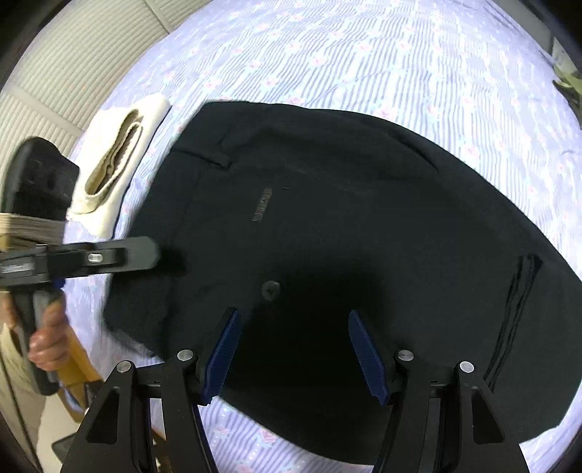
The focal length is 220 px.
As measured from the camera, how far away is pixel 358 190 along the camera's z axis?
0.16 metres

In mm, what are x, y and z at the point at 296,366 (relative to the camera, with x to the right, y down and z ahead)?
(1, 88, 153)

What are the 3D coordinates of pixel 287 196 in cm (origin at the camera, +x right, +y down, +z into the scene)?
(-0.6, -4.3, 17.8)

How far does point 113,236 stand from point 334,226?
314 mm

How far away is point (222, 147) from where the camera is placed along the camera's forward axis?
20.1cm

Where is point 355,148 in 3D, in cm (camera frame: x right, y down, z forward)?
(4.9, -8.2, 16.5)

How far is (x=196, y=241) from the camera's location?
0.19m

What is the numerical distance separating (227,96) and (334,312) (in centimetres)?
28.6

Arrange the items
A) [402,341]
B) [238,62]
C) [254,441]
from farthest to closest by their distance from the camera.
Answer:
[238,62], [254,441], [402,341]

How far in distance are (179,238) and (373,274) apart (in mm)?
175

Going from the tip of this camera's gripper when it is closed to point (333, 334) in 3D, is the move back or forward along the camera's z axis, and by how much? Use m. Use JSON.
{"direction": "forward", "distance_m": 0.024}

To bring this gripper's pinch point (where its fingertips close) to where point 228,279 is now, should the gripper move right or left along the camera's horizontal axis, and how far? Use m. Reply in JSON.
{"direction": "left", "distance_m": 0.055}

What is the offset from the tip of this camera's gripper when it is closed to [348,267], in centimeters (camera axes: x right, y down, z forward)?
(3.8, -2.3, 3.1)

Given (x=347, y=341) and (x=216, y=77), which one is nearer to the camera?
(x=347, y=341)

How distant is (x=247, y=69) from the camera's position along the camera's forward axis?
24.0cm

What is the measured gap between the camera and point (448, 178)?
147mm

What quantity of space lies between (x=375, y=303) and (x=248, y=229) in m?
0.12

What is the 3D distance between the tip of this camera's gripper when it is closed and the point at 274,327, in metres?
0.04

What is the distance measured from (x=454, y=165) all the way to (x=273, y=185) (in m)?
0.16

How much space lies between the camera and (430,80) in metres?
0.18

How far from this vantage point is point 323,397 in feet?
0.47

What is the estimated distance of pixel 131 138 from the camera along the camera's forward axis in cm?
24.1

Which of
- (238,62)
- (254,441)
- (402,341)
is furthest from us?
(238,62)

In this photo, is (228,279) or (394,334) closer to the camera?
(394,334)

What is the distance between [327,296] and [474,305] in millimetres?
125

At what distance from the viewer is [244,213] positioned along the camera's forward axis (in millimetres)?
185

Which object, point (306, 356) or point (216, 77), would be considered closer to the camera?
point (306, 356)
